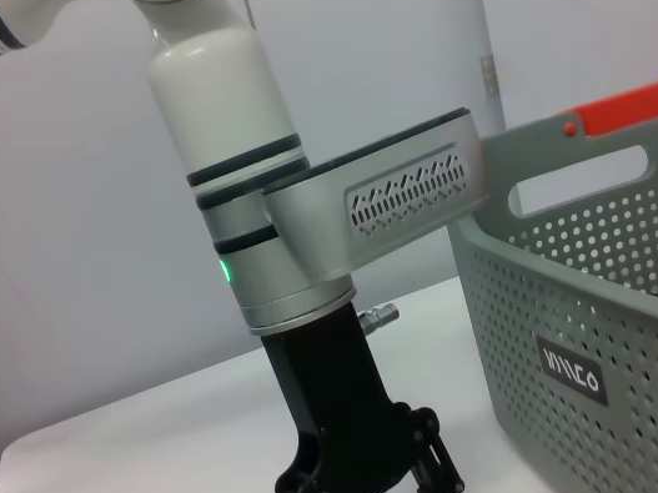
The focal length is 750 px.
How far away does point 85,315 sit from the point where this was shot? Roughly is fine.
82 centimeters
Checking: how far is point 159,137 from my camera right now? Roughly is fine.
81 centimeters
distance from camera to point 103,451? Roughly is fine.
70 centimeters
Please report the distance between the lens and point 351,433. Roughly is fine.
40 centimeters
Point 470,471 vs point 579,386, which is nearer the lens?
point 579,386
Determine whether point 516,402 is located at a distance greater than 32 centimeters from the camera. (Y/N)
Y
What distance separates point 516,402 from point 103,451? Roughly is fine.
41 centimeters
